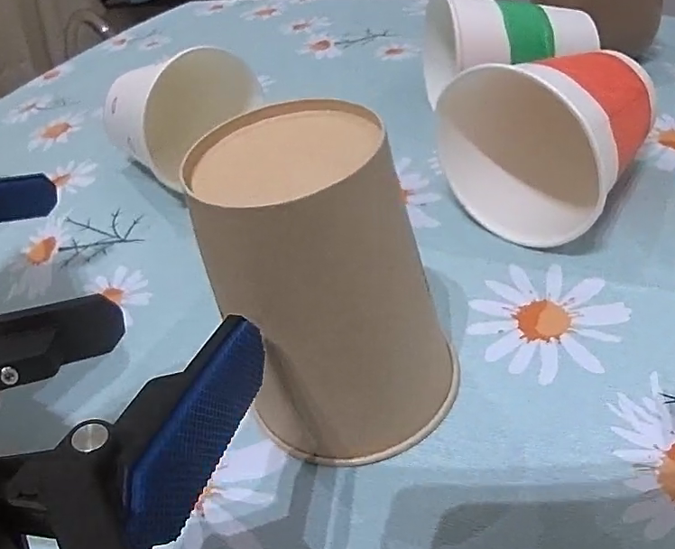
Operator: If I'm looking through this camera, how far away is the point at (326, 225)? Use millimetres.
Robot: About 115 mm
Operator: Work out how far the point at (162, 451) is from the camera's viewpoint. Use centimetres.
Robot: About 8.2 cm
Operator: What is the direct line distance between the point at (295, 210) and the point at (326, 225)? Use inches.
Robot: About 0.3 in
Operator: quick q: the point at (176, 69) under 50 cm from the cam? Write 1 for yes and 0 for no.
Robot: 1
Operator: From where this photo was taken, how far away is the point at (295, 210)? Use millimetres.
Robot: About 112 mm
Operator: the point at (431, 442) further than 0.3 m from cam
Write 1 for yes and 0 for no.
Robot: 0
